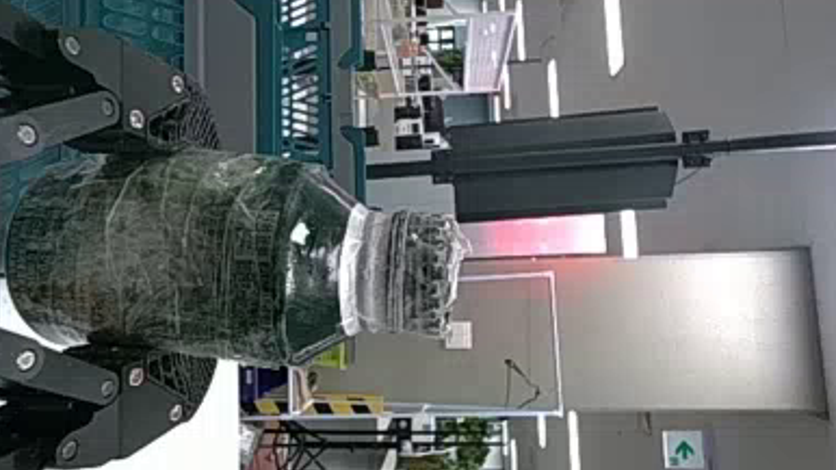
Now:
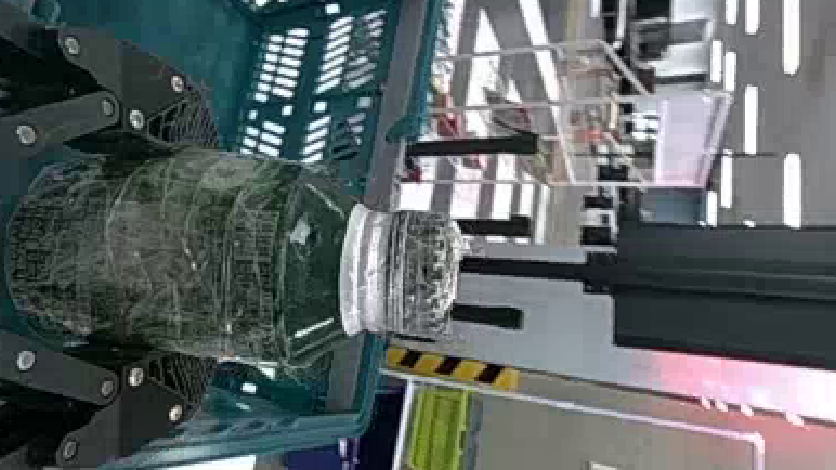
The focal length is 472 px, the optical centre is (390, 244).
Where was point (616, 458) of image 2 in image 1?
[462, 313]
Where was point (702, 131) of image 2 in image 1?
[499, 44]
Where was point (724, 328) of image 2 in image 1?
[529, 194]
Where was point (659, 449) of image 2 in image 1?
[490, 299]
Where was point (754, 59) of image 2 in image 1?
out of view
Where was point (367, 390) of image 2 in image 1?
hidden
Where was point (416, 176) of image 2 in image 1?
hidden
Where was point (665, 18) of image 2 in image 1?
out of view
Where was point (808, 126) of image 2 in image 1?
[560, 35]
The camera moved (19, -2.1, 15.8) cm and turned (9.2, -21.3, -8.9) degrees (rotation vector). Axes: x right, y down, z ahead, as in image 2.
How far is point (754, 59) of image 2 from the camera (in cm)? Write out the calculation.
Match in image 1: out of view, so can't triangulate
Estimated depth ≈ 559.4 cm
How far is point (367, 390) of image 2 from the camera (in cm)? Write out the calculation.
Match in image 1: hidden, so can't triangulate
Estimated depth ≈ 38.4 cm
